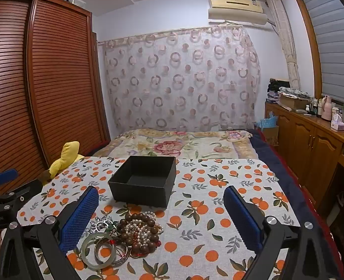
**Is the surface at (205, 240) farther from the camera than the empty black box at (144, 179), or is it the other way around? Reply in plain English.**
The empty black box at (144, 179) is further.

**The surface at (165, 62) is how far from the camera in centimeters? Reply in plain English.**
200.0 centimetres or so.

**Checking: how far is the surface at (217, 223) from my camera right now in centimeters? Reply in plain English.**
It's 25.0 centimetres away.

**What is the direct line distance between the empty black box at (144, 179) and the surface at (210, 135) in centimeters? Reply in plain English.**
Approximately 117.0 centimetres.

**Where along the depth axis is the surface at (141, 216), counting from the camera in centimeters? Reply in plain English.**
About 25.1 centimetres from the camera.

**Camera-to-surface at (90, 33) range in centimeters? Reply in plain English.**
Looks like 107.1 centimetres.

